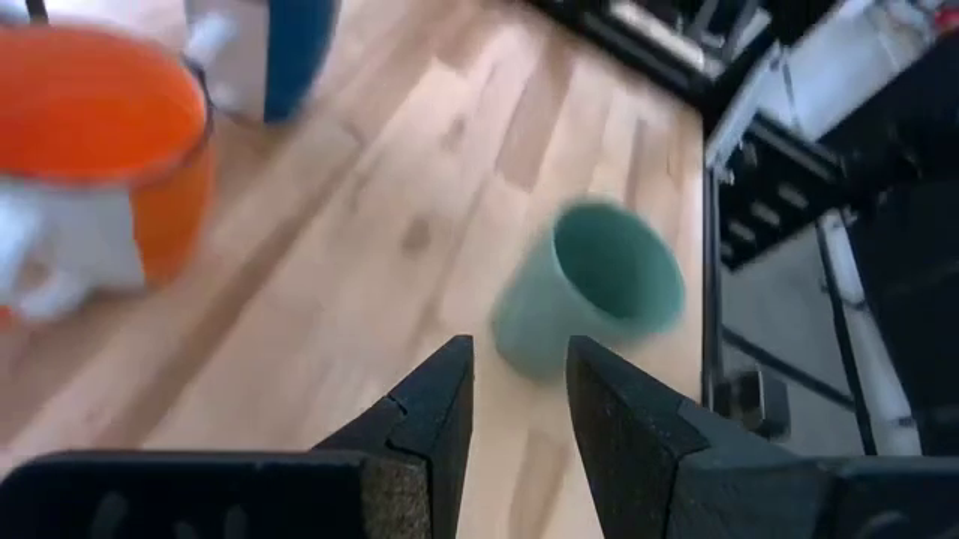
In the camera image, which side of the green mug near column 594, row 286, right or left, is the one farther from the gripper?
(A) left
(B) right
-> B
If we want the orange mug near column 105, row 110 and the green mug near column 594, row 286 less likely to touch, which way should the green mug near column 594, row 286 be nudged sideways in the picture, left or right?
(A) right
(B) left
-> A
From the wrist camera's view, if the gripper slides left, is it moving away from or toward the orange mug near column 105, row 110?
(A) toward
(B) away from
-> A
With depth measured from the camera, does `depth(the green mug near column 594, row 286) < depth(the orange mug near column 105, row 110)` hold?
(A) no
(B) yes
-> A
Suppose a radar at the camera lens pinged once. Would the echo off the green mug near column 594, row 286 arrive before the echo off the orange mug near column 105, row 110?
(A) no
(B) yes
-> A
